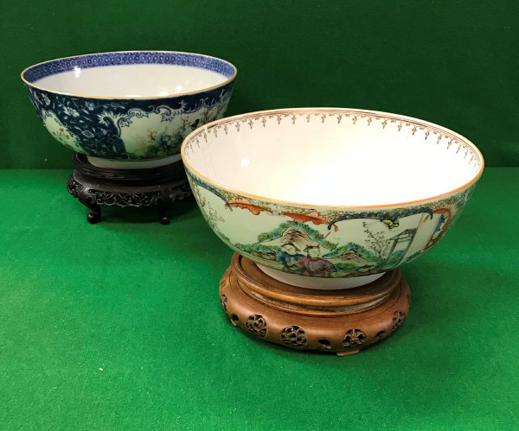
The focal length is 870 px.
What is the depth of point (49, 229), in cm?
98.6
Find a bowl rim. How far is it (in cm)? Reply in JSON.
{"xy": [320, 112], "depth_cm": 90.0}
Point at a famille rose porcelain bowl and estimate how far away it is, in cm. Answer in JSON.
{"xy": [329, 191], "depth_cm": 89.7}
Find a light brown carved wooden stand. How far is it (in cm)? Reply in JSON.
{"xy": [313, 309], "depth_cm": 76.8}
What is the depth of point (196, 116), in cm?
93.3
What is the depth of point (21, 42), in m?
1.088
